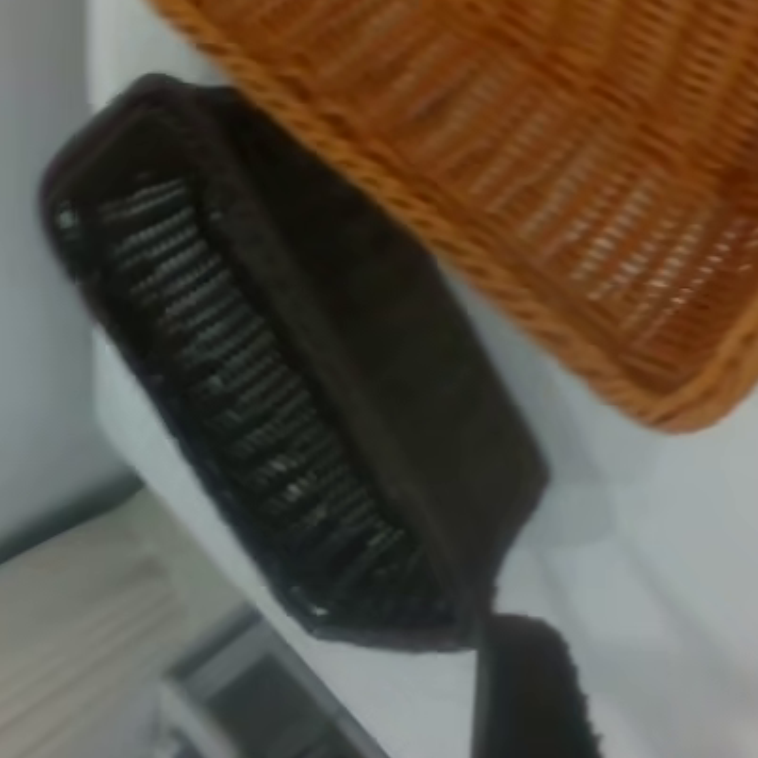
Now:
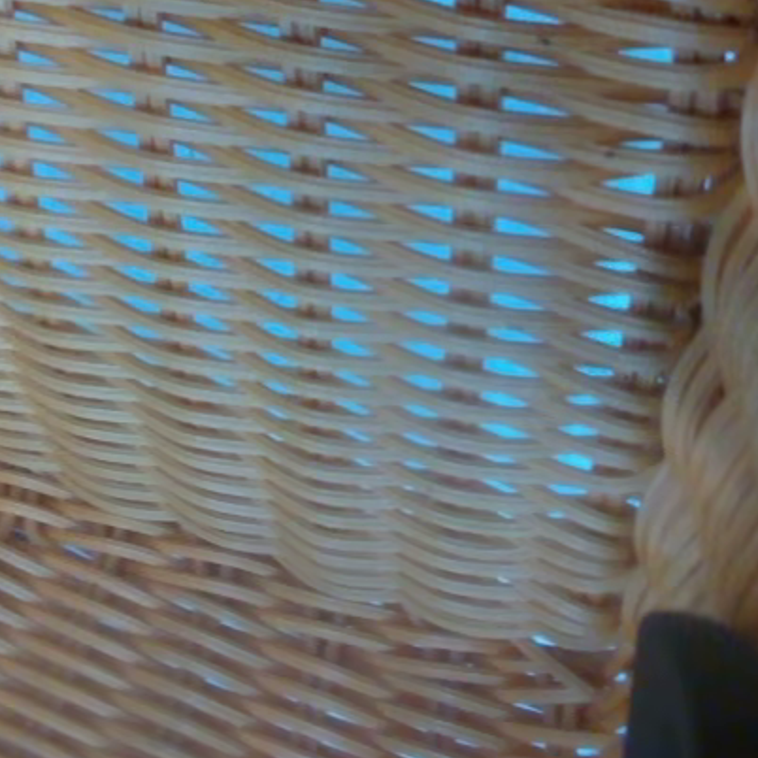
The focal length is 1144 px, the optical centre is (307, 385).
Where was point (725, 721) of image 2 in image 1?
on the gripper
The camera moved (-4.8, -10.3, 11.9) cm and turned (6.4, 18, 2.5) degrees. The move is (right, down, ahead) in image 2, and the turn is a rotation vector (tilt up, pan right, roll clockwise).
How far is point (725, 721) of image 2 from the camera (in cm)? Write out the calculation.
In image 1: it moves with the camera, so can't triangulate
Depth ≈ 9.5 cm
